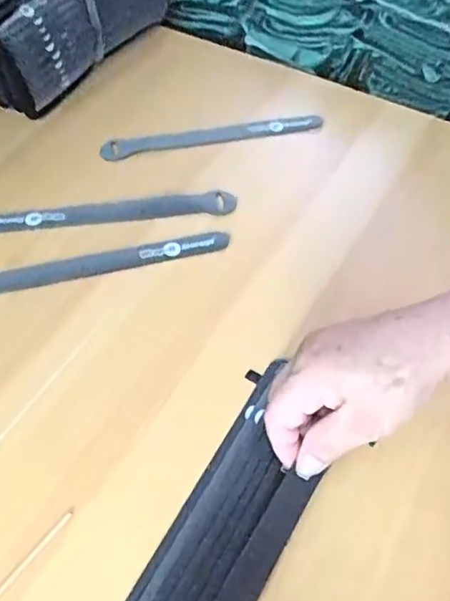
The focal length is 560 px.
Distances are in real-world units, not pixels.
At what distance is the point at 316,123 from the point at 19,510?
1.297ft

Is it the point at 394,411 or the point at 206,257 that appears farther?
the point at 206,257

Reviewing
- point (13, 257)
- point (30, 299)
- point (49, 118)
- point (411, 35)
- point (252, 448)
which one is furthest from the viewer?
point (411, 35)

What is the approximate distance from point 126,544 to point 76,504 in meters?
0.036

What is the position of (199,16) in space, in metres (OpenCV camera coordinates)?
(-0.028, -0.314, 0.622)

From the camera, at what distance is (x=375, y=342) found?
0.282 meters

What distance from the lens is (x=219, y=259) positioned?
16.65 inches

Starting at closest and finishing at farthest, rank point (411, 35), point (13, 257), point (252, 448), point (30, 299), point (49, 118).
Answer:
point (252, 448)
point (30, 299)
point (13, 257)
point (49, 118)
point (411, 35)

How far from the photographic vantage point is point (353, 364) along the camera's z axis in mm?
280

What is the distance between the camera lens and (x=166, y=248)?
41.7cm

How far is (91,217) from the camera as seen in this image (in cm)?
44.5

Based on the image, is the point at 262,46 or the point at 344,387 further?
the point at 262,46

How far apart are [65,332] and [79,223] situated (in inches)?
4.22

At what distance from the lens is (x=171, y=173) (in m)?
0.482

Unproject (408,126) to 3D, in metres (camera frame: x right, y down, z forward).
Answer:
(0.167, -0.158, 0.512)

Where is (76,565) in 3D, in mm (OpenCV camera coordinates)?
(-80, 142, 297)

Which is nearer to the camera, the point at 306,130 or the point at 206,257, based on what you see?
the point at 206,257

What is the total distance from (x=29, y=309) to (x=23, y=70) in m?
0.215

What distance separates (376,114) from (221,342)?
0.927 ft

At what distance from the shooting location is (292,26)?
0.593 m

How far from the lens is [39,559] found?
0.976 feet

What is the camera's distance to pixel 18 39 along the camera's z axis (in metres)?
0.459

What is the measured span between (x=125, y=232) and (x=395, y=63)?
361 mm
